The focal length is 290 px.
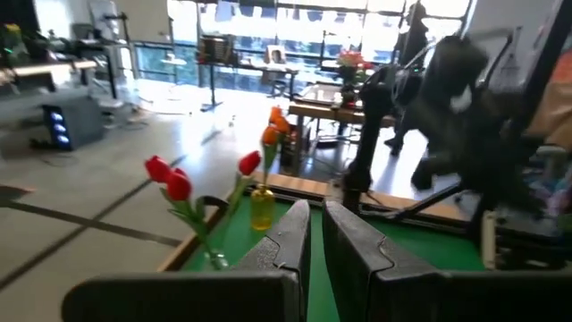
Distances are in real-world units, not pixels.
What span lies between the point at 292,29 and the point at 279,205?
422.9 cm

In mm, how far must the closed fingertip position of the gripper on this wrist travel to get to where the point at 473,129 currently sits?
333

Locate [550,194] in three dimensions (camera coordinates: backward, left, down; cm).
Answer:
(-255.7, -234.1, 27.5)

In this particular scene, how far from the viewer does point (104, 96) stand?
4226 millimetres

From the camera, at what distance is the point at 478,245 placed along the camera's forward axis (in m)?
0.815

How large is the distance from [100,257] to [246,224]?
56.92 inches

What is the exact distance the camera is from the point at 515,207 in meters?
0.333

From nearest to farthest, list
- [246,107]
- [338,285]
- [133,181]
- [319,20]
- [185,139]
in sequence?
[338,285] → [133,181] → [185,139] → [319,20] → [246,107]

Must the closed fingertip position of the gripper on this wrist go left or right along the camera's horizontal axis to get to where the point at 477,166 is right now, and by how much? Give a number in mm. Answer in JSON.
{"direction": "right", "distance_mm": 210}

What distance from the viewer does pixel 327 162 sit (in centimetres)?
295.5

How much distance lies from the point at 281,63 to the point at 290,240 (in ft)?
15.670

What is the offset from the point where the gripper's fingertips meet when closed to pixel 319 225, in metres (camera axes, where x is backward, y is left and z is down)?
(-0.738, -0.079, 0.163)

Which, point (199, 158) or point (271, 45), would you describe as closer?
point (199, 158)

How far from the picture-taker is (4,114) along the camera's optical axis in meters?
2.649

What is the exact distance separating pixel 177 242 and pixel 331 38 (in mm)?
3819

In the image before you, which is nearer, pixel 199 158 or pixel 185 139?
pixel 199 158

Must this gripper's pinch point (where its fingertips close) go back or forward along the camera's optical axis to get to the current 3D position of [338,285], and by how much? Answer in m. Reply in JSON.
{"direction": "back", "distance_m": 0.027}

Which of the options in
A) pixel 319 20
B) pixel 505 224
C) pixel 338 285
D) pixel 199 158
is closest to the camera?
pixel 338 285

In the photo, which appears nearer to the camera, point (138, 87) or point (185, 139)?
point (185, 139)

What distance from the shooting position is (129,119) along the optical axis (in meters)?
3.986

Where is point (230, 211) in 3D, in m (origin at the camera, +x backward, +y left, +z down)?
(-0.527, 0.107, 0.087)

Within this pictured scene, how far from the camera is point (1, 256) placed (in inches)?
67.14

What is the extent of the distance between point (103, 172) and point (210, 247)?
270.0 cm

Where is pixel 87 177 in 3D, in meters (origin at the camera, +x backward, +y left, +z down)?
(-2.589, 1.822, 0.125)

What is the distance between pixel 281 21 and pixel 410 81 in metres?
4.581

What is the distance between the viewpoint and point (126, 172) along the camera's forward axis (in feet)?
8.972

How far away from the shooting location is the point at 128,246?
6.091 ft
